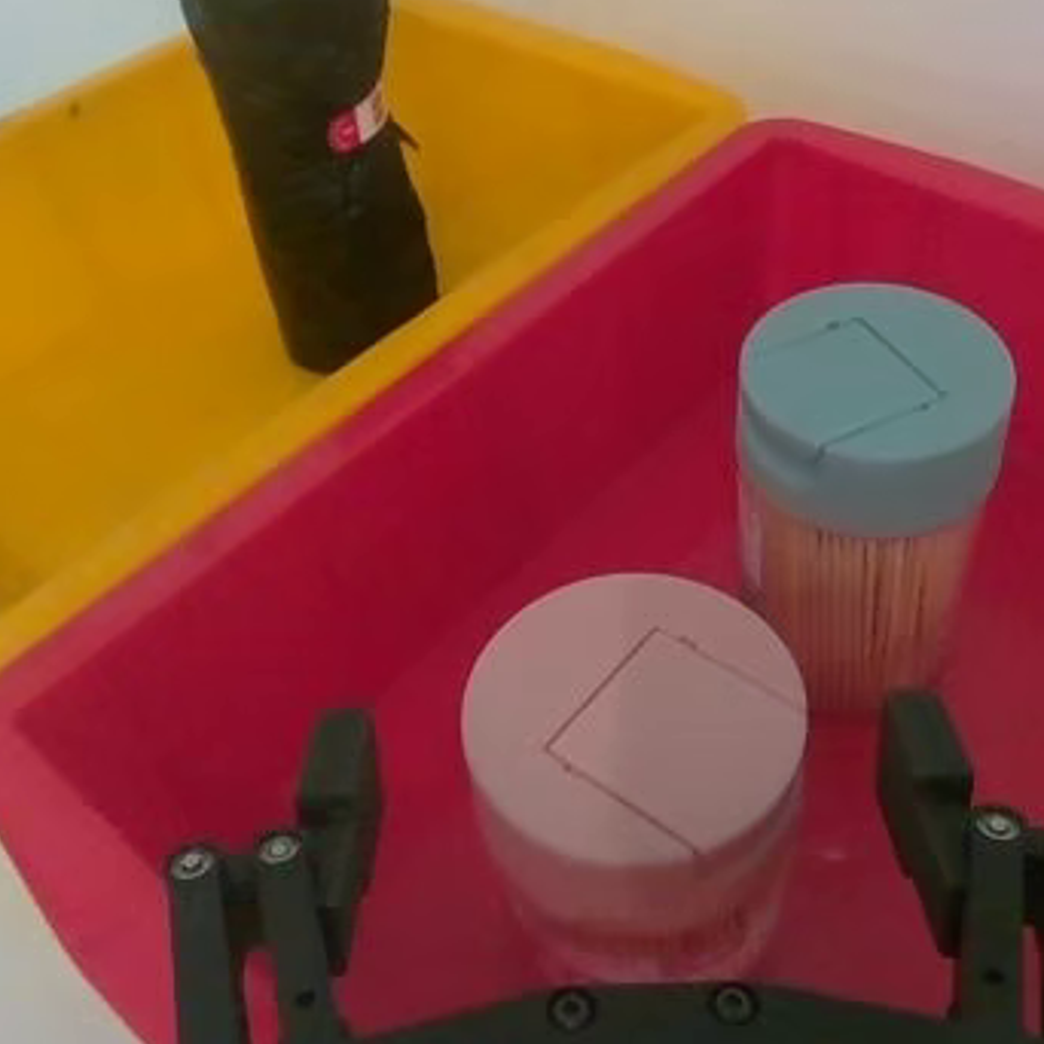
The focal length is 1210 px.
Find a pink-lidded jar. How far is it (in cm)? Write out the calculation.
Position in the image: (636, 709)
Opposite edges: (471, 778), (798, 778)
Apparent size = 798 - 471 = 327 px
True size ≈ 4.5 cm
Depth = focal length * true size / apparent size = 1210 * 4.5 / 327 = 16.7 cm
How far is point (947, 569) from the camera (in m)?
0.233
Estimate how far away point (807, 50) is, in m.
0.374
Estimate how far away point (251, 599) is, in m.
0.230
